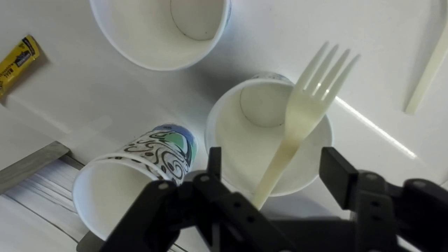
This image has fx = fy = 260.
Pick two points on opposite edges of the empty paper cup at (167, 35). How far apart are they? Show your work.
True size ≈ 7.5 cm
Opposite edges: (104, 35), (221, 35)
Size in pixels = 221 − 104 = 117 px
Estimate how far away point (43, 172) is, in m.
0.312
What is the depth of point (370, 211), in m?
0.090
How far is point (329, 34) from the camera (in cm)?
24.9
